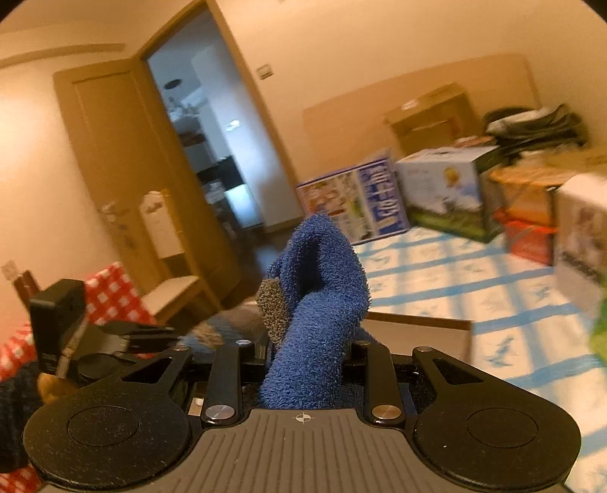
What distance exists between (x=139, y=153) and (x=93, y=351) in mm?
1825

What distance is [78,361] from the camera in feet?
0.598

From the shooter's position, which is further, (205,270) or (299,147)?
(205,270)

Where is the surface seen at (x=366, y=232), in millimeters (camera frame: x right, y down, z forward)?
(185, -85, 815)

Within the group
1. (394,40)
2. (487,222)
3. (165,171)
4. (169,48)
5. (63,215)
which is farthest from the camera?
(169,48)

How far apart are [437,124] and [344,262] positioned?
4.027 ft

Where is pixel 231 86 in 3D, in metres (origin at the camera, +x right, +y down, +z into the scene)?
(-0.748, -1.848, 2.514)

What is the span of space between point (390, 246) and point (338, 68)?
114.9 cm

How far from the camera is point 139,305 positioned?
796mm

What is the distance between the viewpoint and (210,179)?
3.231 meters

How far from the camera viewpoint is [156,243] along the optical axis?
1587 millimetres

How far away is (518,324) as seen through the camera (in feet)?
1.092

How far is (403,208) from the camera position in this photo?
2.485 feet

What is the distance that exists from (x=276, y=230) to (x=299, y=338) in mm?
3244

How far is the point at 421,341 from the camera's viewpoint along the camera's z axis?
308mm

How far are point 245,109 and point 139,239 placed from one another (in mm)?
1839

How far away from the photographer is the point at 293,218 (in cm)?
311.8

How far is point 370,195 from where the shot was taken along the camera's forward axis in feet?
2.512

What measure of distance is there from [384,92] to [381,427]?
1546mm

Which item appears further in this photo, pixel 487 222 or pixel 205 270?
pixel 205 270

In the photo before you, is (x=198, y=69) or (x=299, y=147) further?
(x=198, y=69)

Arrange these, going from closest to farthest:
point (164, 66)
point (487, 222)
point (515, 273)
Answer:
point (515, 273) < point (487, 222) < point (164, 66)

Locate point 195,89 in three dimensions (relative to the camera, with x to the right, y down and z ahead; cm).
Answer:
(-139.1, -222.8, 299.9)
